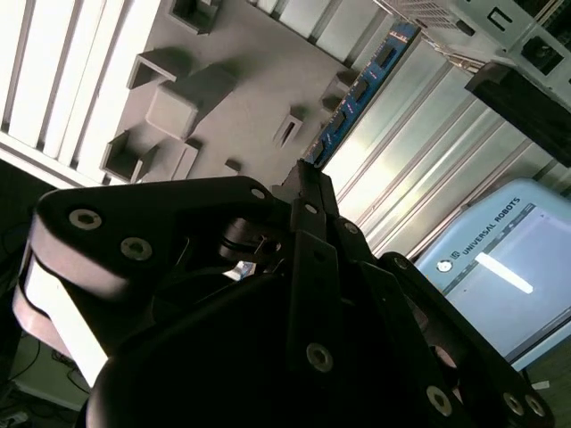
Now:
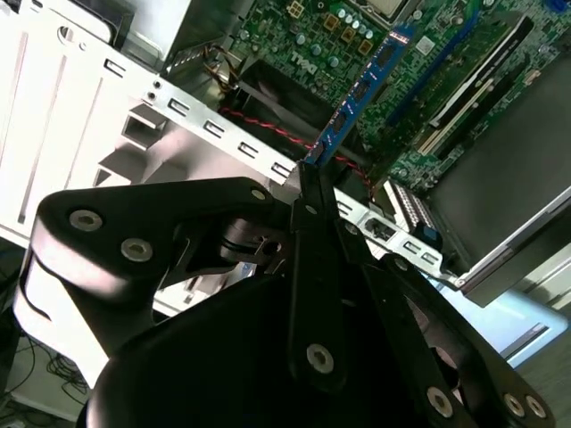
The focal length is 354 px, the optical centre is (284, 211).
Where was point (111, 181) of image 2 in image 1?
[148, 91]
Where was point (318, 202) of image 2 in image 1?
on the gripper
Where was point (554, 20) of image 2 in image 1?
out of view
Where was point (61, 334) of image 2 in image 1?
on the gripper
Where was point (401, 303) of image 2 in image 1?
on the gripper
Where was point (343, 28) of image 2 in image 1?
out of view
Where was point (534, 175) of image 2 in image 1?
out of view
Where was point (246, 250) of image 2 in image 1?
on the gripper
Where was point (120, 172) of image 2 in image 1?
[164, 67]
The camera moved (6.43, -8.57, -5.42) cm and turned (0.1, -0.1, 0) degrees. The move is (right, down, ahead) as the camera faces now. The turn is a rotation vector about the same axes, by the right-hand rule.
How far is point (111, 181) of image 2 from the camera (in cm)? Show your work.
In image 1: (148, 91)
Lens distortion: small
Without the rotation = (148, 91) rotated by (-0.1, 0.1, 0) degrees = (149, 92)
Shift in y = 92 - 181 = -89 px
Pixels from centre = 92 - 211 = -119 px
Depth = (focal length * move down - pixels from centre * move ahead) / shift = (354 * (-8.57) - (-119) * (-5.42)) / (-89) = (-3033.78 - 644.98) / (-89) = -3678.76 / (-89) = 41.3 cm
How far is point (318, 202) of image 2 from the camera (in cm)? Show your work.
In image 1: it moves with the camera, so can't triangulate
Depth ≈ 13.9 cm
